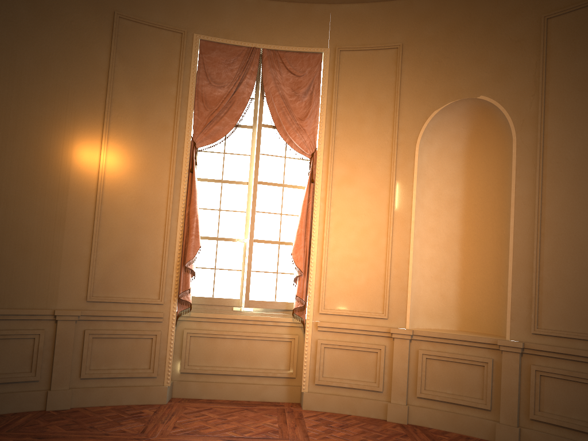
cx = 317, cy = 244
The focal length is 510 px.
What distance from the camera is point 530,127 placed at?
14.9ft

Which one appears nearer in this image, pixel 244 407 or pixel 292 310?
pixel 244 407

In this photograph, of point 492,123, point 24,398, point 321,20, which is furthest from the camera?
point 321,20

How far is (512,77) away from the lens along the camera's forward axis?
468 centimetres

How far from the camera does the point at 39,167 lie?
4556 millimetres

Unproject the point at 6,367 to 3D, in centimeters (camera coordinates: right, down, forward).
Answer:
(-267, 106, 437)

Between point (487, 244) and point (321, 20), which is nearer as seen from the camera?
point (487, 244)

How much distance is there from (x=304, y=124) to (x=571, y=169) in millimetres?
2599

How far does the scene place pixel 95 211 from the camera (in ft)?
15.8

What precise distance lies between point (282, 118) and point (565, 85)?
2.67 metres

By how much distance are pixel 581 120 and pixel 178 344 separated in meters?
4.34

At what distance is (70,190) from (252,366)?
2490 mm

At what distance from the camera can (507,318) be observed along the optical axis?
4493 mm

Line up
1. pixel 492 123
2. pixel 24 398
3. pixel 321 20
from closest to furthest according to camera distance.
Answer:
pixel 24 398 < pixel 492 123 < pixel 321 20

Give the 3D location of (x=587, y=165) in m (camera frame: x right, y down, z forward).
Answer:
(2.20, -0.64, 4.16)

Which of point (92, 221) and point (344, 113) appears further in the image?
point (344, 113)

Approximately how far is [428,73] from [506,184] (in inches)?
53.2

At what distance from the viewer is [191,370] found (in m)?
5.29

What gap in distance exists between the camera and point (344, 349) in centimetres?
513

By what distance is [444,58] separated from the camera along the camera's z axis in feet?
16.6

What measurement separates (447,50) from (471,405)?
340 cm

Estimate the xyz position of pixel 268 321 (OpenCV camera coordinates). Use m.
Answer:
(-0.52, 0.83, 5.41)

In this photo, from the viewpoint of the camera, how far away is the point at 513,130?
15.2ft
